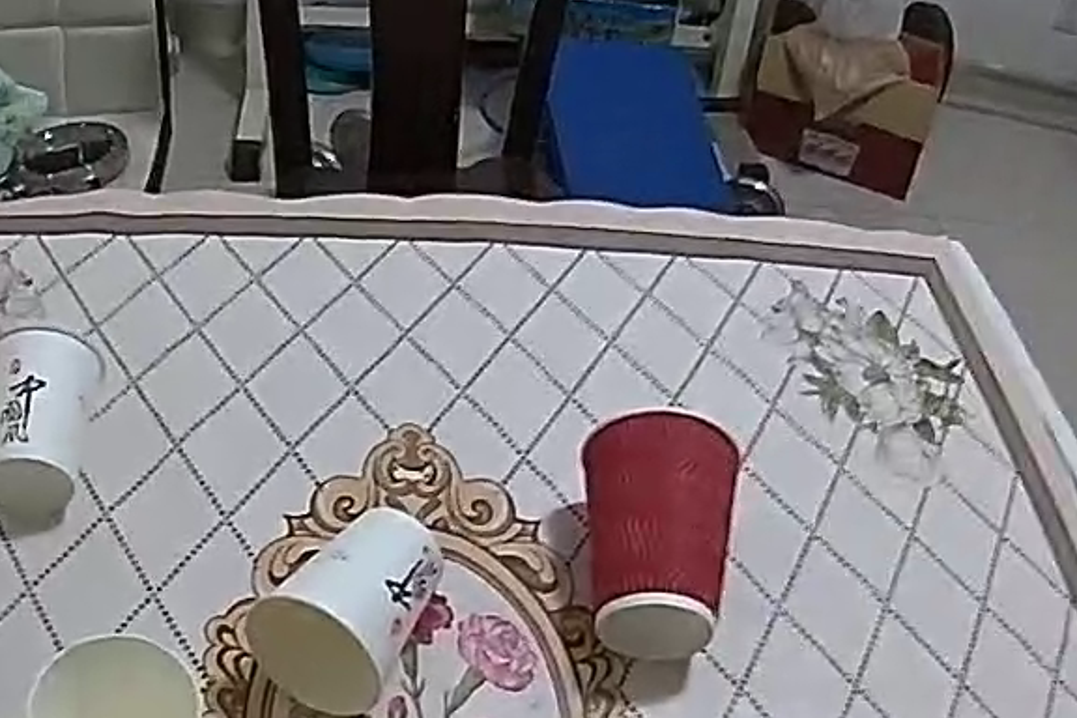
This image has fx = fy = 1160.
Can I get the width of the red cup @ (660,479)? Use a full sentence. The physical width of the red cup @ (660,479) comes out to 70 millimetres.
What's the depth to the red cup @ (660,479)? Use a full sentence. The camera is separated from the red cup @ (660,479) by 563 millimetres.
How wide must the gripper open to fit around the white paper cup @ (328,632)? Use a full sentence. A grasp on the white paper cup @ (328,632) requires a jaw opening of about 57 millimetres.
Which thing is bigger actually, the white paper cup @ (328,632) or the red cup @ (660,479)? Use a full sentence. Comparing the real dimensions of the white paper cup @ (328,632) and the red cup @ (660,479), the bigger is the red cup.
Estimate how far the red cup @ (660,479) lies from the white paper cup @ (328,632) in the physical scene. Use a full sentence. The red cup @ (660,479) lies at a distance from the white paper cup @ (328,632) of about 184 millimetres.
